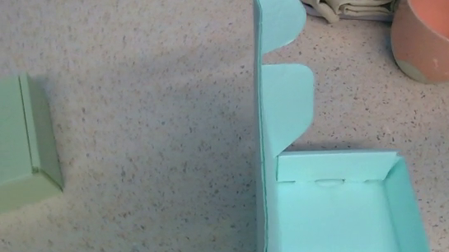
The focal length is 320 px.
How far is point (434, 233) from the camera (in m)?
0.29
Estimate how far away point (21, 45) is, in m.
0.34
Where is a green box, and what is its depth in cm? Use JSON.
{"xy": [28, 170], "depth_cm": 24.0}
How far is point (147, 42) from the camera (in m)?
0.36
